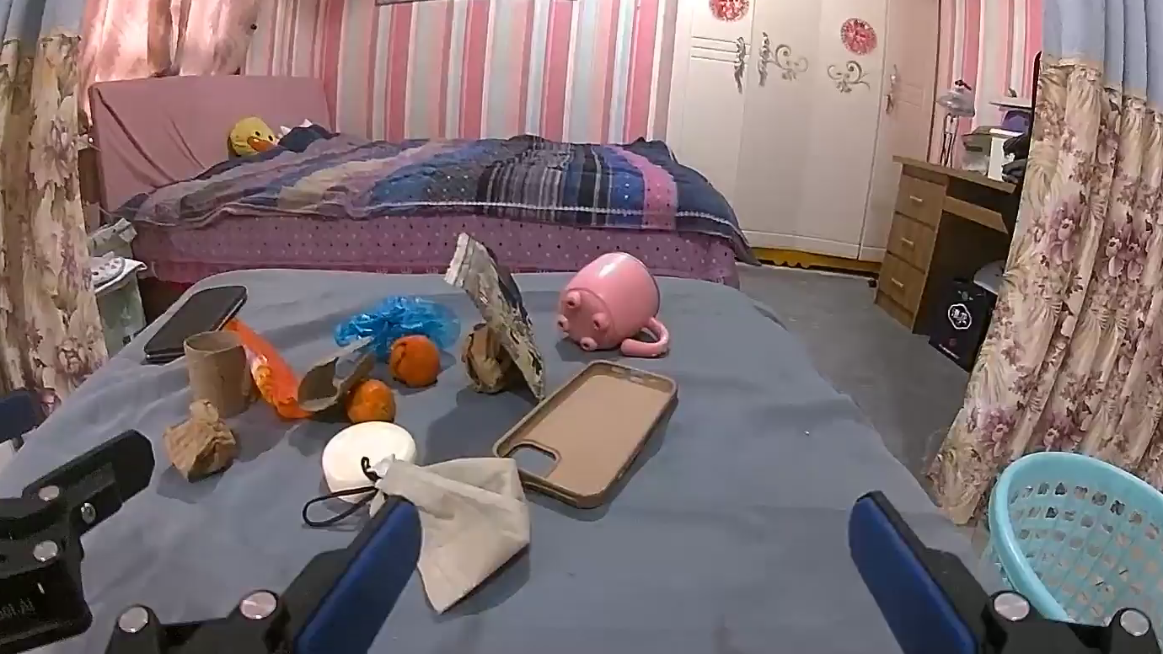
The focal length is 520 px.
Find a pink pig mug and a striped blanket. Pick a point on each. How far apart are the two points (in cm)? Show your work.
Pink pig mug: pixel (609, 302), depth ≈ 43.8 cm
Striped blanket: pixel (538, 180), depth ≈ 132.1 cm
Difference in the image plane ≈ 46.0 cm
Depth difference = 132.1 - 43.8 = 88.3 cm
Straight-line distance = √(difference in the image plane² + depth difference²) = √(46.0² + 88.3²) = 99.6 cm
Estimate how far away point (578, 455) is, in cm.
31.5
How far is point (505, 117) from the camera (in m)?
2.972
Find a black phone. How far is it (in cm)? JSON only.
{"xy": [206, 310], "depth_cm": 42.1}
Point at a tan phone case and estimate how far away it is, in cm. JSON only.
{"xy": [604, 413], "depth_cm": 36.0}
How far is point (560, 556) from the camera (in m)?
0.243
